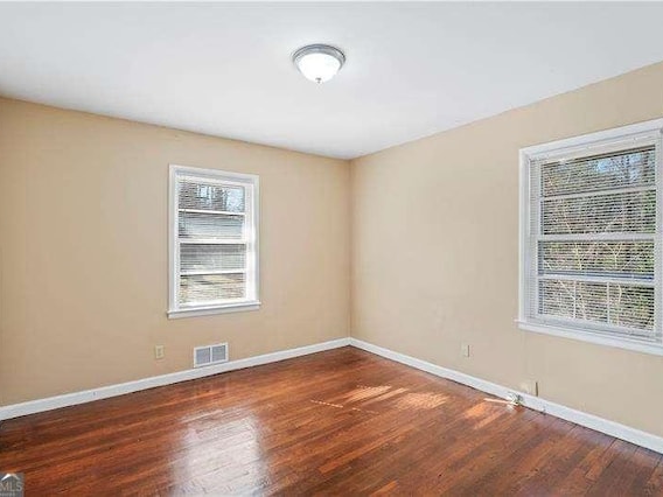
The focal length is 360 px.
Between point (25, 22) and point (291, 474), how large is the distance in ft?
9.67

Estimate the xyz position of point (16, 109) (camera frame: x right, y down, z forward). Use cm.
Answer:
(-253, -112, 288)

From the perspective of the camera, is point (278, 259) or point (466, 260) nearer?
point (466, 260)

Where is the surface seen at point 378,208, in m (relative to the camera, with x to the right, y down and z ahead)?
(0.59, -0.51, 4.62)

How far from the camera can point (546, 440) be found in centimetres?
258

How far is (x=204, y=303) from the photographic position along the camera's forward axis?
3.88 metres

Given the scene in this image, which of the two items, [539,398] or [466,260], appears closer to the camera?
[539,398]

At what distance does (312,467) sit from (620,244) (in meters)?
2.63

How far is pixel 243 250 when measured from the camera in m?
4.21

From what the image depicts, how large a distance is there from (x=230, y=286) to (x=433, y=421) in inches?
98.0

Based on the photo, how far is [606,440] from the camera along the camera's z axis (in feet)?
8.47

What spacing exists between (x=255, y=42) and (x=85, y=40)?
0.98 m

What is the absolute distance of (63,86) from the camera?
106 inches

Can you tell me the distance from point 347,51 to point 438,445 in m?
2.66

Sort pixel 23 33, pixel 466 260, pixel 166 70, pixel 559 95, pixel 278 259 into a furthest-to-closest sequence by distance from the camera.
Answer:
pixel 278 259, pixel 466 260, pixel 559 95, pixel 166 70, pixel 23 33

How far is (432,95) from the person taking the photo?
2.93m

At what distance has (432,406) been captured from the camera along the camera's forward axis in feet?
10.2

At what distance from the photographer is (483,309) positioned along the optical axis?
3463mm

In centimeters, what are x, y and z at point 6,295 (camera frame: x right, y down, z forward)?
(-258, 38, 283)

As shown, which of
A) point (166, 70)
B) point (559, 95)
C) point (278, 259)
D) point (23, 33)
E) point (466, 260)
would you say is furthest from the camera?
point (278, 259)

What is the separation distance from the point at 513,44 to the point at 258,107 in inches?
77.4

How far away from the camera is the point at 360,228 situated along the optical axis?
4.91 meters
